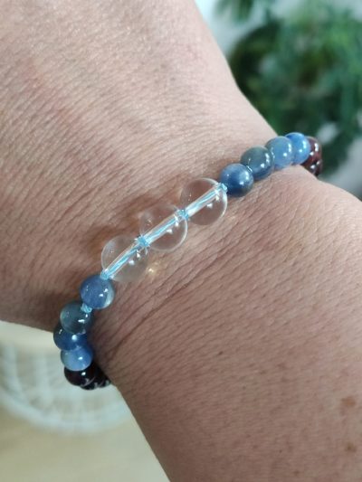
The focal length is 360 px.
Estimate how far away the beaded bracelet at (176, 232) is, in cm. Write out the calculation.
Opposite edges: (64, 374), (304, 134)
True size ≈ 7.5 cm
Apparent size = √((304 - 64)² + (374 - 134)²) = 339 px
Distance = focal length · true size / apparent size = 360 · 7.5 / 339 = 8.0 cm
